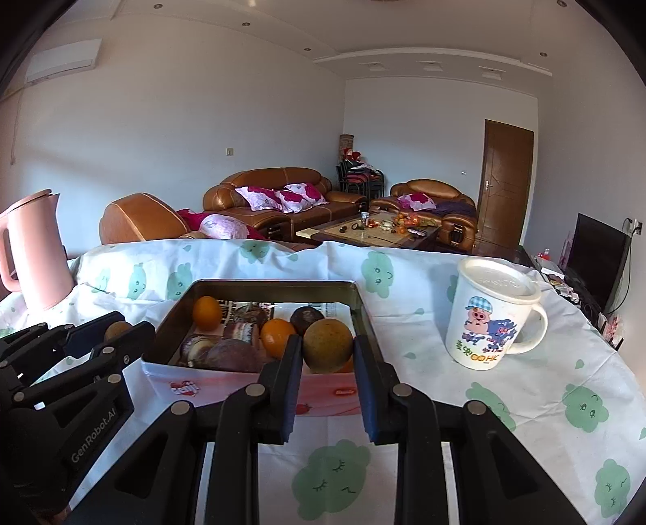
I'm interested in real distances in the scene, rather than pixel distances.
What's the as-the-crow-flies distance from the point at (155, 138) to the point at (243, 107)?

Around 3.9 ft

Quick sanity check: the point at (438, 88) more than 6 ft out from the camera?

Yes

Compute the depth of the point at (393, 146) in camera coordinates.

Around 12.9 ft

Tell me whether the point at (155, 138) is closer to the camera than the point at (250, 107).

Yes

